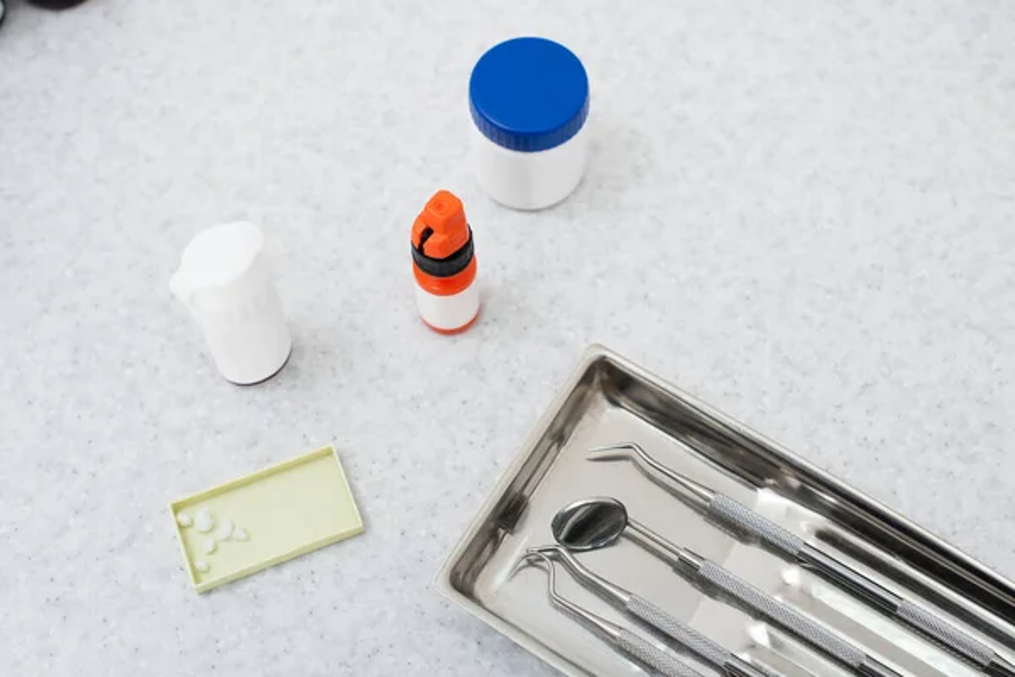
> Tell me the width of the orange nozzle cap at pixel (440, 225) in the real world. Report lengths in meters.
roughly 0.017 metres
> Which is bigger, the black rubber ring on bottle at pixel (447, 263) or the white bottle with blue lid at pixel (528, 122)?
the white bottle with blue lid
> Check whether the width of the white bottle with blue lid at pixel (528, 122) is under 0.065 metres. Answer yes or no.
yes
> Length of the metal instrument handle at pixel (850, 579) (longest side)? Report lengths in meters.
roughly 0.103 metres
